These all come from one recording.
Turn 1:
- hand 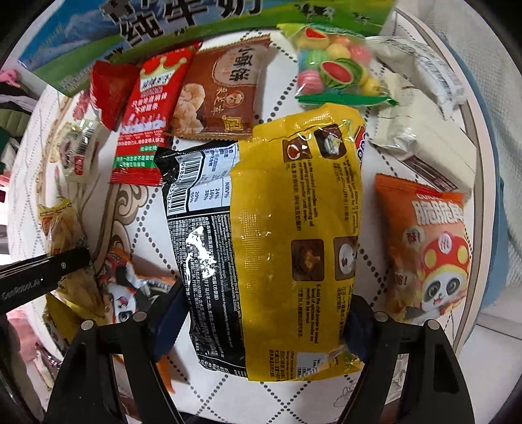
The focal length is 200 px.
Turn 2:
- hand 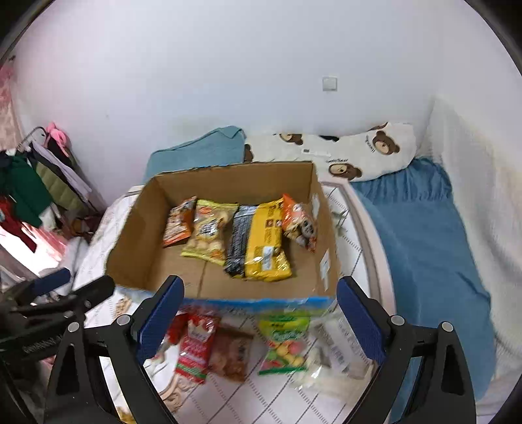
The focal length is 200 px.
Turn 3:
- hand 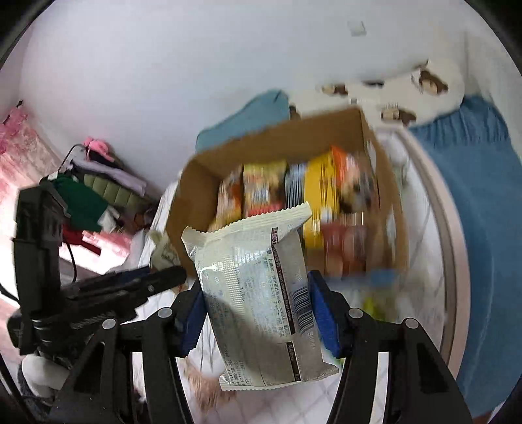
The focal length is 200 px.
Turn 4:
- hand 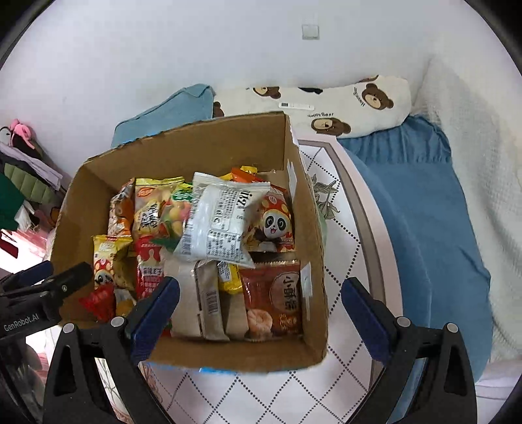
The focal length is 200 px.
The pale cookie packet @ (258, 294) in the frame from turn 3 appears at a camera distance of 9.3 centimeters.
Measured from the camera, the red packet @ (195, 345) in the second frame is 27.3 centimeters away.
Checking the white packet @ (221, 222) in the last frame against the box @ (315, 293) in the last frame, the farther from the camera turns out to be the white packet.
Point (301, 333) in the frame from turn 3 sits 9.3 centimeters from the camera.
